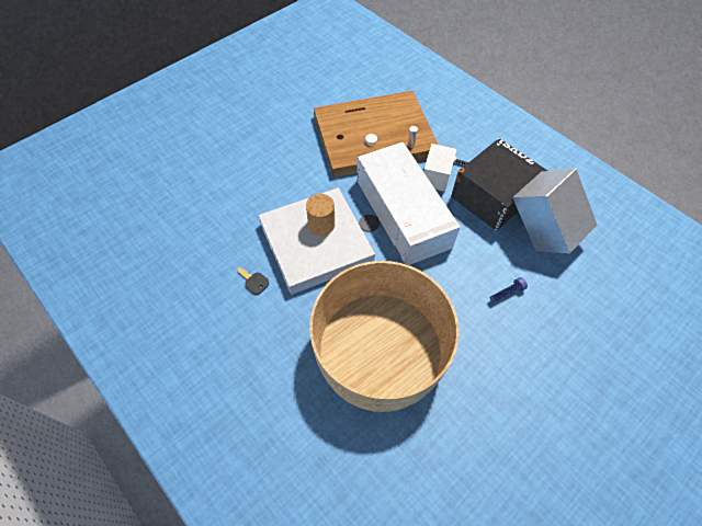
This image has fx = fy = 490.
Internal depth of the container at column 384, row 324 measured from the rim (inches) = 2.5
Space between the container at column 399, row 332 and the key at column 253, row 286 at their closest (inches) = 3.1
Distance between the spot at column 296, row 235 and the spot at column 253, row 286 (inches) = 3.0
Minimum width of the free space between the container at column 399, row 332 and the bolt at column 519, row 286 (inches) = 2.7
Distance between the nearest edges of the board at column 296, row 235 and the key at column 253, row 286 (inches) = 0.7
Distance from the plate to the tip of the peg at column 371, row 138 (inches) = 0.3
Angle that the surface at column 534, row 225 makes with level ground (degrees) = 90
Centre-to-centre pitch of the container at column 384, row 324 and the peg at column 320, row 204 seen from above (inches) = 6.3
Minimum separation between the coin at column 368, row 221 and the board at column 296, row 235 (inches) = 0.2
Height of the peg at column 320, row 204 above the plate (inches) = 1.5
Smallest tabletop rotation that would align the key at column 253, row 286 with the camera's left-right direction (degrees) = 41
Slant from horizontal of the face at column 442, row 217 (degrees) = 0
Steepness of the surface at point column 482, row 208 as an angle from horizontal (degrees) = 90
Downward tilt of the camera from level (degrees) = 59
